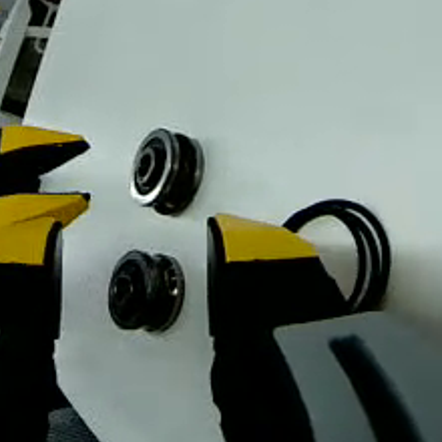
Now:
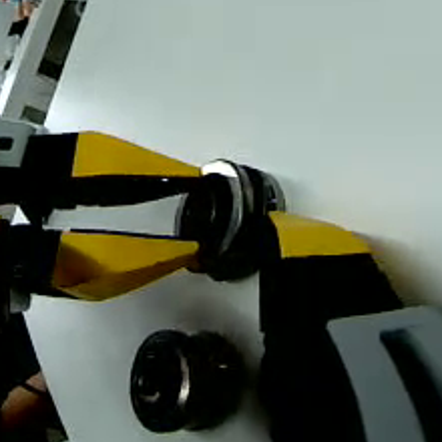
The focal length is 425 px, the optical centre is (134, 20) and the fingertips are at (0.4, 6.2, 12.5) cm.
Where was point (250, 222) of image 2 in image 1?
[179, 173]
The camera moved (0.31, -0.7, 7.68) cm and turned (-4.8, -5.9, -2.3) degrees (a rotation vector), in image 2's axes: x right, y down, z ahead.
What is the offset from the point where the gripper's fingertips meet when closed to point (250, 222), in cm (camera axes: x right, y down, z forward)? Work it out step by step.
In image 1: (179, 173)
Lens distortion: too large to triangulate
Depth ≈ 11.7 cm
Right of the camera ≈ 3.5 cm
Down from the camera ≈ 6.2 cm
From the fingertips = (right, down, depth) − fingertips = (3.5, 6.2, 11.7) − (0.4, 6.2, 12.5) = (3.1, 0.0, -0.8) cm
Between the fingers? maybe
